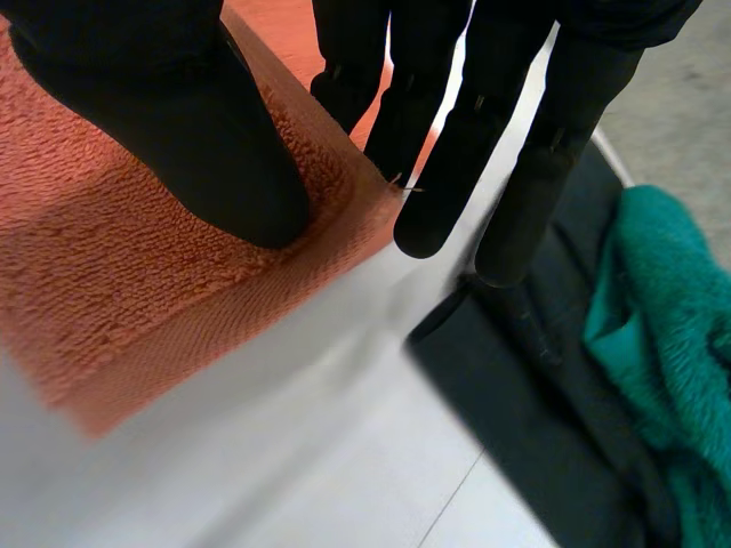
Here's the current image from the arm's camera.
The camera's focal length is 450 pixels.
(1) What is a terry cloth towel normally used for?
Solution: It is used for drying or wiping things.
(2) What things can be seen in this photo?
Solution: An orange cloth, a teal cloth, black robot fingers, a dark object and a white surface
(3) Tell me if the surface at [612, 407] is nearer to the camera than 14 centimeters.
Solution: no
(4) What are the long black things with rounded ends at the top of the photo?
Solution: Fingers of a robot hand
